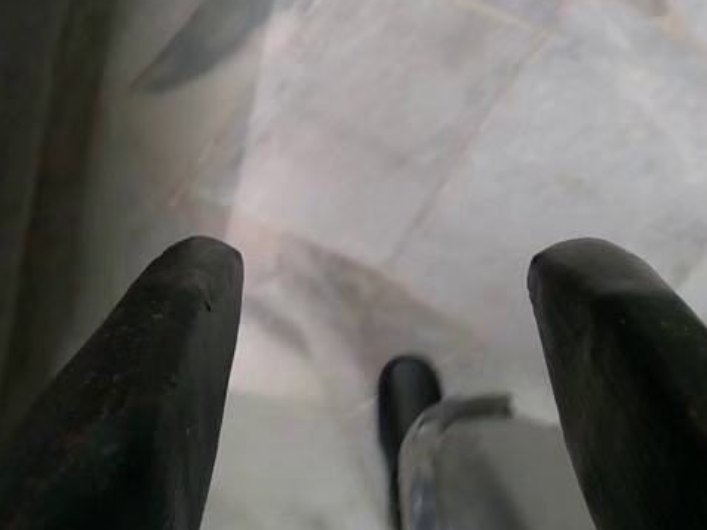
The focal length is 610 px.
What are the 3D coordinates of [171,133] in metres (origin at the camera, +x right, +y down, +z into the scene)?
(-0.205, -0.148, 0.667)

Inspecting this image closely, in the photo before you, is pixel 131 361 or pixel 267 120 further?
pixel 267 120

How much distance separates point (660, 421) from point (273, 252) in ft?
1.988

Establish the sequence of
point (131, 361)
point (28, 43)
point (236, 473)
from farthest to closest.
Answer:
point (236, 473) → point (28, 43) → point (131, 361)

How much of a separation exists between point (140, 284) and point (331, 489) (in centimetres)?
61.6

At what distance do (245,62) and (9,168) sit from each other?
342 millimetres

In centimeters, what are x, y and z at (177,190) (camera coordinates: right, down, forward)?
(-19.6, -8.4, 66.5)

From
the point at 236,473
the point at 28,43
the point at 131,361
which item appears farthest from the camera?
the point at 236,473

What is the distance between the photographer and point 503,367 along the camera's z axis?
0.655m

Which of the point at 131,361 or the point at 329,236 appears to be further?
the point at 329,236

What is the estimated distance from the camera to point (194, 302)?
0.076 meters

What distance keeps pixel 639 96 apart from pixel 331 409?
481 mm

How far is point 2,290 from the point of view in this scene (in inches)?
15.51

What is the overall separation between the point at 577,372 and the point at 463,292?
0.577 m

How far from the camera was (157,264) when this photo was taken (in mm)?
88

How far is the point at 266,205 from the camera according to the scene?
659mm

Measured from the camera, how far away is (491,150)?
656mm

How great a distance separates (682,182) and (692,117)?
75mm

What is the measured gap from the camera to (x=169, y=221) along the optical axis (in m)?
0.664

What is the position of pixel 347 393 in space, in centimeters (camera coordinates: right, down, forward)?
(-0.6, 13.6, 65.2)

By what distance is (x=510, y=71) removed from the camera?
65.8cm

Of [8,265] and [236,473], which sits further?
[236,473]

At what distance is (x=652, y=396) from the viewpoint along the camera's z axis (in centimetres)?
6.5
